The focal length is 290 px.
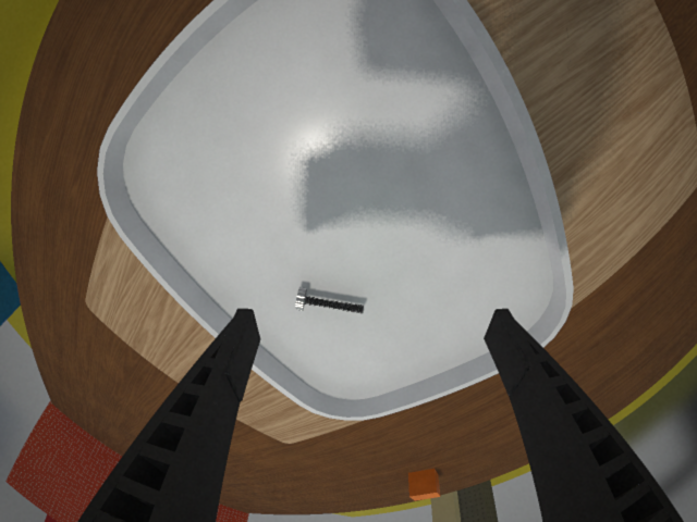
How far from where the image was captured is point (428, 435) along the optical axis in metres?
0.280

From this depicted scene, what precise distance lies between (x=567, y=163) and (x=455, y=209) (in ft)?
0.255

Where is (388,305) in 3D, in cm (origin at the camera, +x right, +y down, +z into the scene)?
(2.5, 2.8, 17.7)

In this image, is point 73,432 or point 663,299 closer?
point 663,299

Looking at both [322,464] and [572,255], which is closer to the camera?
[572,255]

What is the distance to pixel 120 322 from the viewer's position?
0.214 metres

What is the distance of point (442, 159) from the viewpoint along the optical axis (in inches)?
5.12

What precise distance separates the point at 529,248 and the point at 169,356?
1.023 ft

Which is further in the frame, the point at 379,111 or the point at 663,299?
the point at 663,299

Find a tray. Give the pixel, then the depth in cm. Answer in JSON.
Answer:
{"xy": [342, 194], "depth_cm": 14.3}

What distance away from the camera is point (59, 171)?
13.7 centimetres

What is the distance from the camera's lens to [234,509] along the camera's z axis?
31.04 inches

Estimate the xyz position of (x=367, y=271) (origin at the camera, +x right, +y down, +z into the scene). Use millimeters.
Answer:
(11, 6, 165)

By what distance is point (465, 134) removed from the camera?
0.402 feet

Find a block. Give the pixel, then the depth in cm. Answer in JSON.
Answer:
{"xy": [424, 484], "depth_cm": 33.0}

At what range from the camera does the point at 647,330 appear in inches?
7.62

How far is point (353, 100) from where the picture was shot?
0.118 m

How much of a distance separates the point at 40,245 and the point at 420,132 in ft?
1.186

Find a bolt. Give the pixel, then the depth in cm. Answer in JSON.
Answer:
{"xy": [325, 302], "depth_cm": 16.8}

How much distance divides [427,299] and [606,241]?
14.3 centimetres
